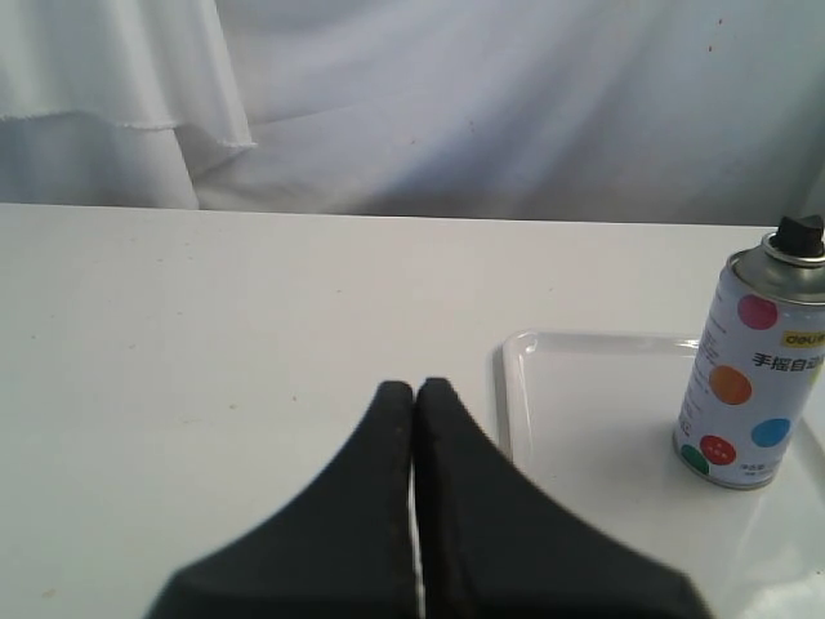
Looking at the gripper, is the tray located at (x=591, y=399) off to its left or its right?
right

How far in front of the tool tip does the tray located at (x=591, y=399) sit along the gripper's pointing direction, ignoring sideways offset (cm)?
About 28.8 cm, forward only.

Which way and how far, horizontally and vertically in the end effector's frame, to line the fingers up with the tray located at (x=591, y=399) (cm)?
It's 12.5 cm right and 16.3 cm down.

